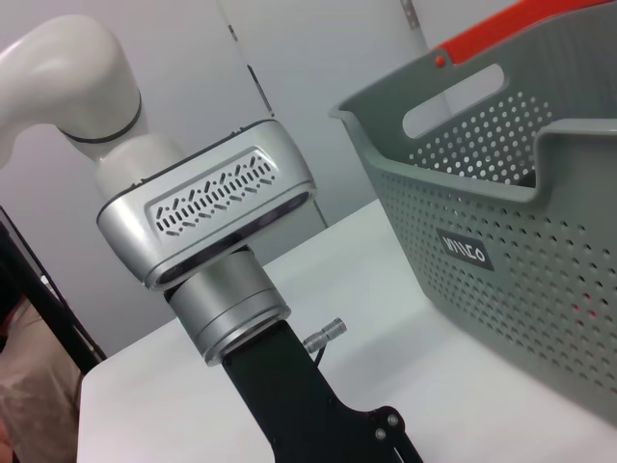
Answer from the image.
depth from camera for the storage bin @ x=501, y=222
31.1 cm
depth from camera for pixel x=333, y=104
84.0 cm
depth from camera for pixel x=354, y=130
42.9 cm
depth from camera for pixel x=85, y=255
83.6 cm
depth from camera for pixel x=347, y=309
57.9 cm
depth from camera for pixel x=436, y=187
34.3 cm
